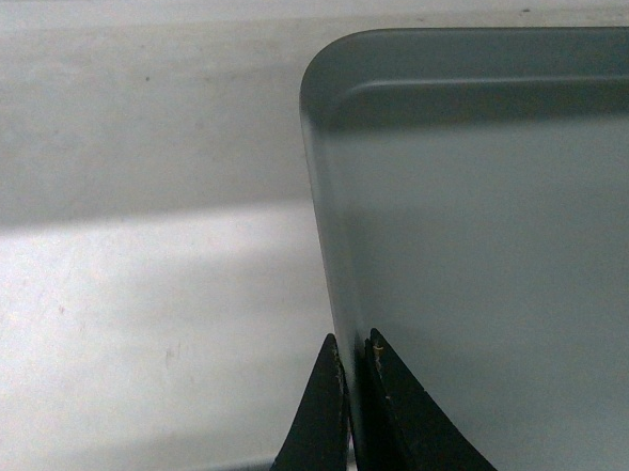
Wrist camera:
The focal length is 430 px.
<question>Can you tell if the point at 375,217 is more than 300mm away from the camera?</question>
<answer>no</answer>
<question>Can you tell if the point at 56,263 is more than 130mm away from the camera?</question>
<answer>yes</answer>
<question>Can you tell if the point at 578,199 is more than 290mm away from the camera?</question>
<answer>no</answer>
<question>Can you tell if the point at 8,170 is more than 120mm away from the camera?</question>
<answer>yes</answer>
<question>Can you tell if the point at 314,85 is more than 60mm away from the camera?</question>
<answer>yes</answer>
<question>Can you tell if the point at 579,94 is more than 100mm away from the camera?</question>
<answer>yes</answer>
